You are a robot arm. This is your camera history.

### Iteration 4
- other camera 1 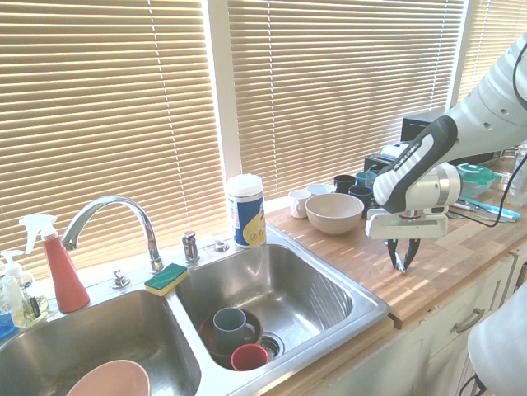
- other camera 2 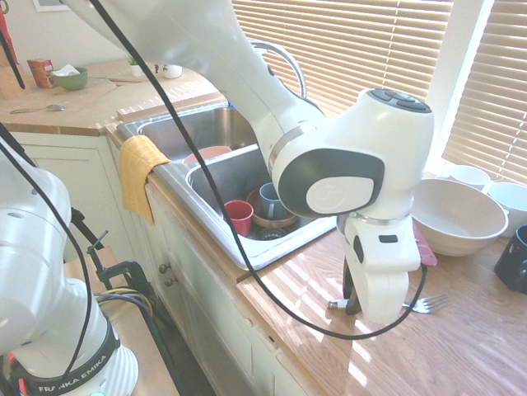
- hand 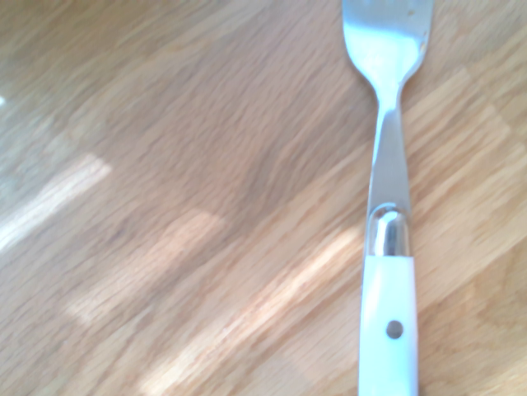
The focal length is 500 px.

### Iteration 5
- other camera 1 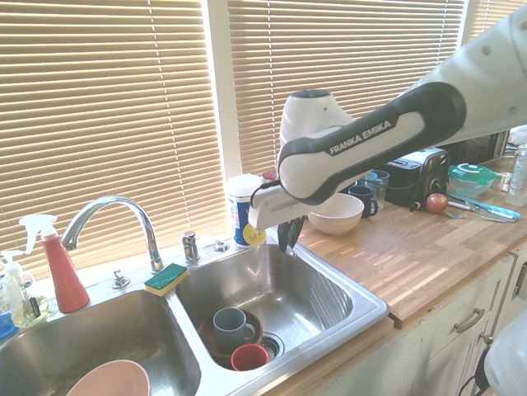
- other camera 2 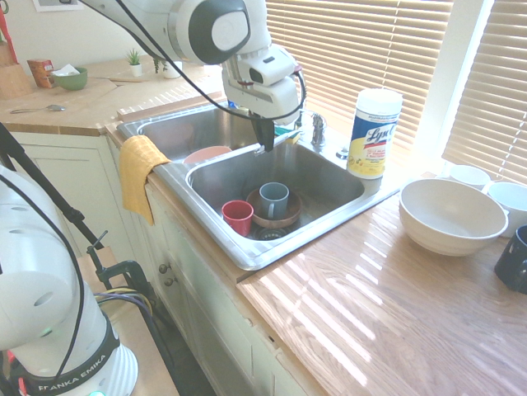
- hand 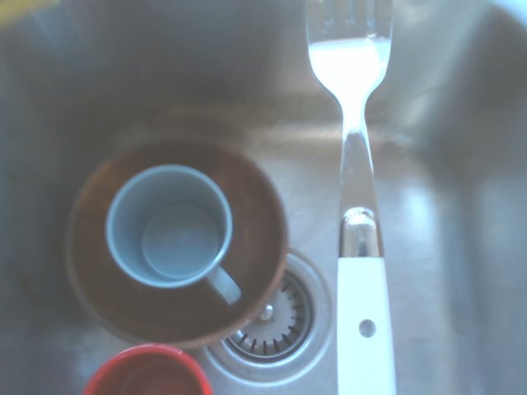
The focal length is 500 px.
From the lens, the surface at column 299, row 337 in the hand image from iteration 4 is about 142 millimeters away.
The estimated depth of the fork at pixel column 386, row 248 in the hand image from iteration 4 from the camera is 138 millimeters.
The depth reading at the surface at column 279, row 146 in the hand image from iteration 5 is 521 millimeters.
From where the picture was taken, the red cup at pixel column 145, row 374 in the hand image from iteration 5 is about 422 millimeters away.
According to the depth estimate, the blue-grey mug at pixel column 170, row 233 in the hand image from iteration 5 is 455 millimeters from the camera.
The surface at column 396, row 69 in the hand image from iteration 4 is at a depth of 141 millimeters.
